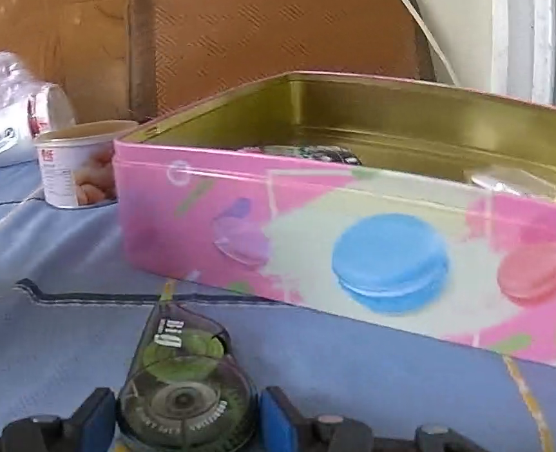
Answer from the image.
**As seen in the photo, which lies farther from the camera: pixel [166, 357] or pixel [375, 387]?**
pixel [375, 387]

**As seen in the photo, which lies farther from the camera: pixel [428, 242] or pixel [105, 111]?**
pixel [105, 111]

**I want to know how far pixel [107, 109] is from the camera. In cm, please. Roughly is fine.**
approx. 58 cm

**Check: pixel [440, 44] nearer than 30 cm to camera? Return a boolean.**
false

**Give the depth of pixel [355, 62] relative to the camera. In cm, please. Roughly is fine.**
approx. 55 cm

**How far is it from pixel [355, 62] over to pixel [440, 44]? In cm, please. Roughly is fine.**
approx. 15 cm

